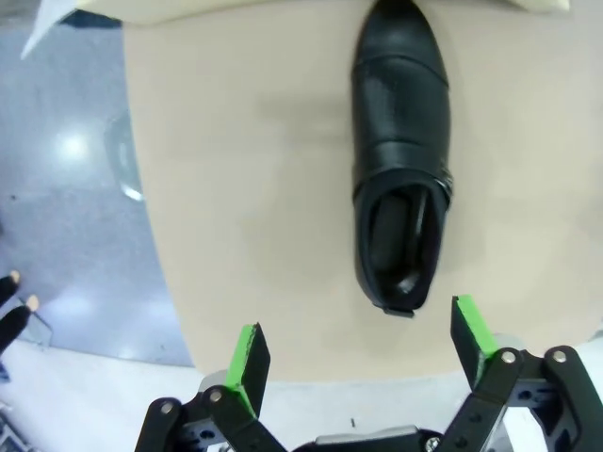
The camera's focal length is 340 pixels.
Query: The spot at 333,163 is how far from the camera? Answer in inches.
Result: 12.5 inches
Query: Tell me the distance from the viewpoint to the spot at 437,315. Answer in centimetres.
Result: 37.1 centimetres
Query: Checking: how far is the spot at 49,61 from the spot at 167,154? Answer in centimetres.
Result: 147.1 centimetres
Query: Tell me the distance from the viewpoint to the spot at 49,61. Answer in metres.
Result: 1.116 metres
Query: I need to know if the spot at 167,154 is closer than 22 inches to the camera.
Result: yep
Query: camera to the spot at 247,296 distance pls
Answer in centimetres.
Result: 38.0 centimetres
